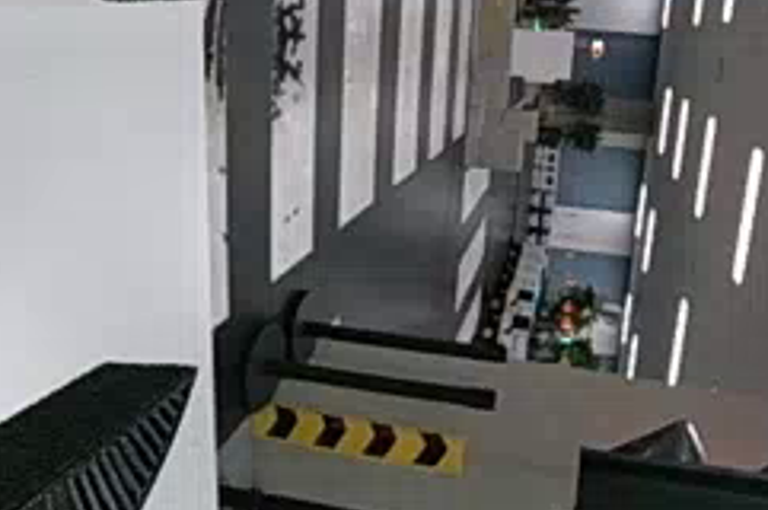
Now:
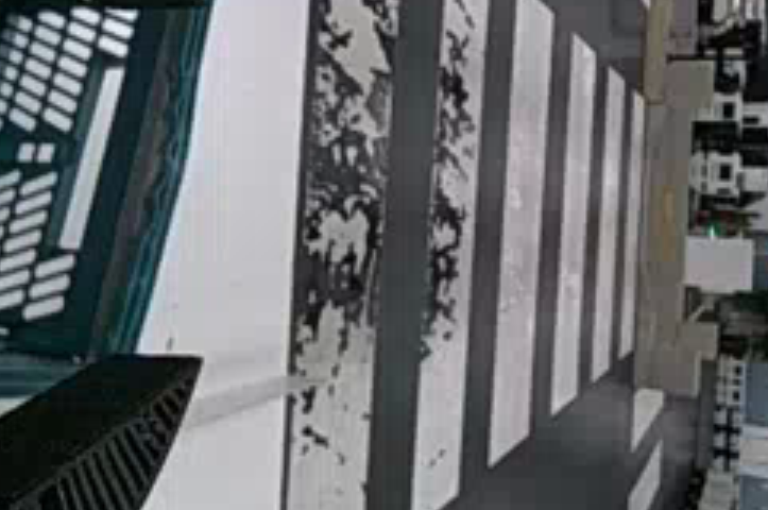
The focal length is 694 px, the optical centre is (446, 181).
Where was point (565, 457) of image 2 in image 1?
[406, 224]
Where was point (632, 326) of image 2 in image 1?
[464, 112]
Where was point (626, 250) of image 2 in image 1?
[460, 35]
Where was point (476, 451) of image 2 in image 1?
[327, 211]
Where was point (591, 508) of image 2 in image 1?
[427, 270]
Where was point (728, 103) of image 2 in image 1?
out of view
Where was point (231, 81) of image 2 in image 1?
out of view
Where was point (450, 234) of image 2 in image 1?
out of view
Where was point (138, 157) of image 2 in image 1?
out of view
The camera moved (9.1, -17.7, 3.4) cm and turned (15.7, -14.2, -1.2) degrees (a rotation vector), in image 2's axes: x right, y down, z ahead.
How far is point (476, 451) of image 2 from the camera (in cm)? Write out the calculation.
Same point in image 1: (327, 211)
Lens distortion: small
With the camera's turn undone = (327, 211) rotated by (-15.7, 14.2, 1.2) degrees = (497, 407)
Disparity in y = 407 - 451 = -44 px
Pixels from centre = 407 - 181 = 226 px
Depth = (focal length × move down - pixels from centre × move ahead) / disparity = (694 × (-17.7) - 226 × 3.4) / (-44) = (-12283.8 - 768.4) / (-44) = -13052.2 / (-44) = 296.6 cm
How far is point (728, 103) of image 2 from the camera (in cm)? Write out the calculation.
Same point in image 1: out of view, so can't triangulate
Depth by eye ≈ 858.2 cm
